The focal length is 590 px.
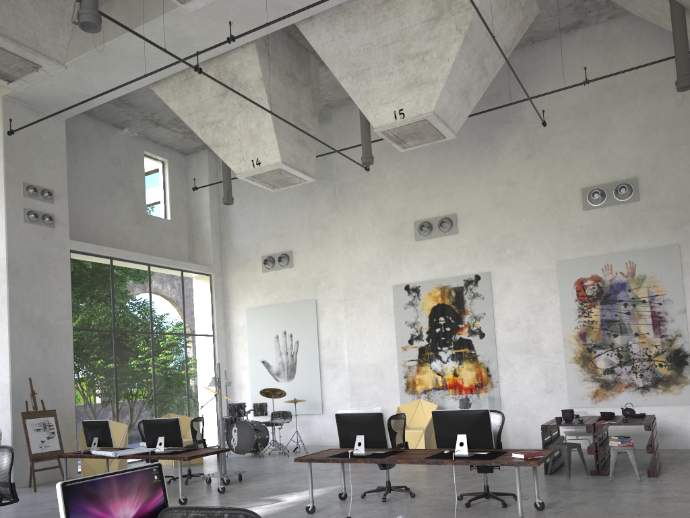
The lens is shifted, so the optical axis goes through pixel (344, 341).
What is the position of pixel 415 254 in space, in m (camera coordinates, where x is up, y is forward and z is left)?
(2.03, 13.85, -1.65)

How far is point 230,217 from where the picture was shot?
56.5 ft

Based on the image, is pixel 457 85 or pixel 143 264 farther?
pixel 143 264

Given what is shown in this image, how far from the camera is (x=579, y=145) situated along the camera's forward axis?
12123 millimetres

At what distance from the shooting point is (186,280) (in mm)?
46314

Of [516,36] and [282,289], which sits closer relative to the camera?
[516,36]

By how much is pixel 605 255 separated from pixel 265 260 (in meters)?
8.70

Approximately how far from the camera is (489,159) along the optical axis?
13033 millimetres

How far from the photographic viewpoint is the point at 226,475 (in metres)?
10.4

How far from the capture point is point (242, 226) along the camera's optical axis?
17010 millimetres

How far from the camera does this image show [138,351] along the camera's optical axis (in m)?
32.0

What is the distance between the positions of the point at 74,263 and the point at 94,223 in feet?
60.8

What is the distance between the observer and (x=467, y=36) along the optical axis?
9187 mm

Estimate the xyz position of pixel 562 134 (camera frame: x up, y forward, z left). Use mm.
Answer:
(4288, 12282, -4523)

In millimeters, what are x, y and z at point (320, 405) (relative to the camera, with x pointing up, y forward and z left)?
(-1686, 15536, 646)

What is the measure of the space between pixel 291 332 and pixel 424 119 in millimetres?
7624

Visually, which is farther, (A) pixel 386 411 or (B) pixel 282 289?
(B) pixel 282 289

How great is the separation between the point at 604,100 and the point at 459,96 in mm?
3849

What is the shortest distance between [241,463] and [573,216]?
878 cm

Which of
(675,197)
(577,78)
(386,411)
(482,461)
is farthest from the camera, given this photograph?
(386,411)

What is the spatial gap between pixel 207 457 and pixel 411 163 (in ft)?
28.2

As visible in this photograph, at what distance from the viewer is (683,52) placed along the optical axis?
27.3ft

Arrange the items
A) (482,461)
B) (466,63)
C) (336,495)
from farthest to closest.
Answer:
(466,63)
(336,495)
(482,461)
